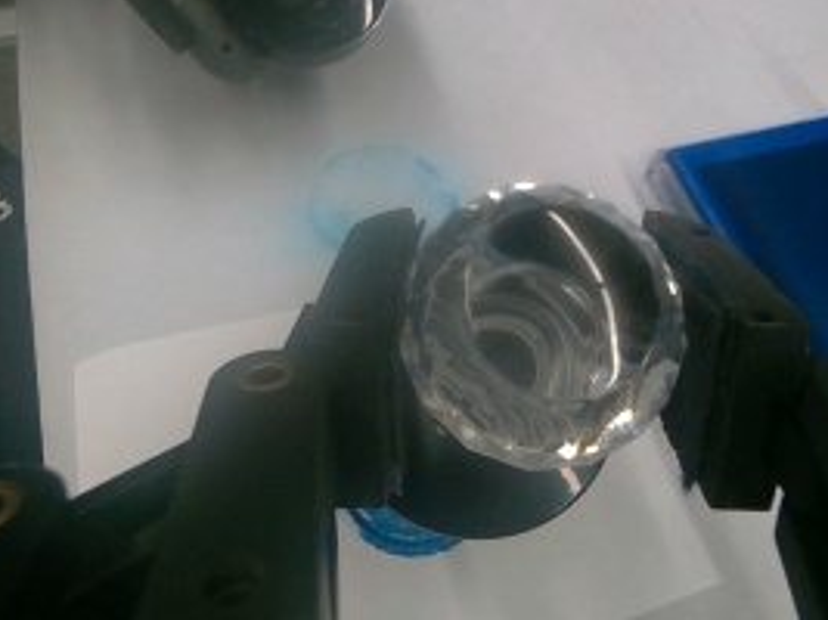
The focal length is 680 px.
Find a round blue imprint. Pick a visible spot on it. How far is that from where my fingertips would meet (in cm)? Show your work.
Where the fingertips would meet: at (526, 287), depth ≈ 11.2 cm
Round blue imprint: at (376, 178), depth ≈ 22.6 cm
Forward = object depth − fingertip depth = 22.6 − 11.2 = 11.4 cm
Right of the fingertips ≈ -4.1 cm
Down from the fingertips ≈ -3.0 cm
Total distance = √(forward² + right² + down²) = √(11.4² + (-4.1)² + (-3.0)²) = 12.5 cm
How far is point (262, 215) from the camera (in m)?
0.21
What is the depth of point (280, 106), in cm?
23.7
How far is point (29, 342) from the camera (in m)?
0.22
